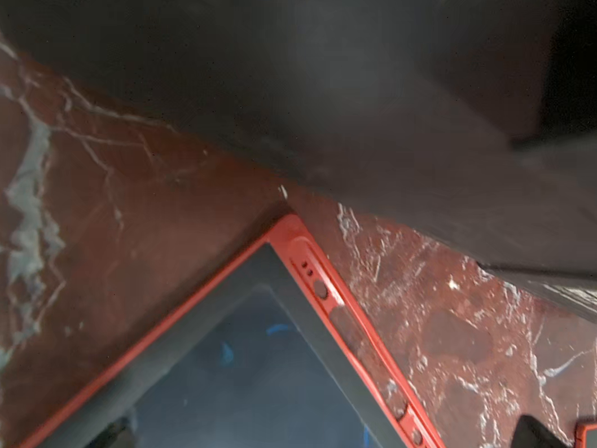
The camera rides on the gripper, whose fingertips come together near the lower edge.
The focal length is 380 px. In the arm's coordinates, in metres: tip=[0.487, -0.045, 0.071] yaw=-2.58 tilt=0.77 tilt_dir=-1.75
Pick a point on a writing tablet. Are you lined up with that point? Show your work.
Writing tablet: at (251, 438)
Spot straight below the gripper: (253, 381)
Error right in the picture ≈ 0.000 m
Error up in the picture ≈ -0.018 m
Picture right, in the arm's axes = (cos(yaw), sin(yaw)) = (cos(-2.58), sin(-2.58)) = (-0.846, -0.533)
Picture up, in the arm's axes = (-sin(yaw), cos(yaw)) = (0.533, -0.846)
Move = error right · picture right + error up · picture up = 0.000 · (-0.846, -0.533) + (-0.018) · (0.533, -0.846) = (-0.010, 0.015) m
Target = tip + move = (0.487, -0.045) + (-0.010, 0.015) = (0.477, -0.030) m
Length of the move = √((-0.010)² + 0.015²) = 0.018 m
Lined up (within 0.02 m)? 0.018 < 0.02, so yes
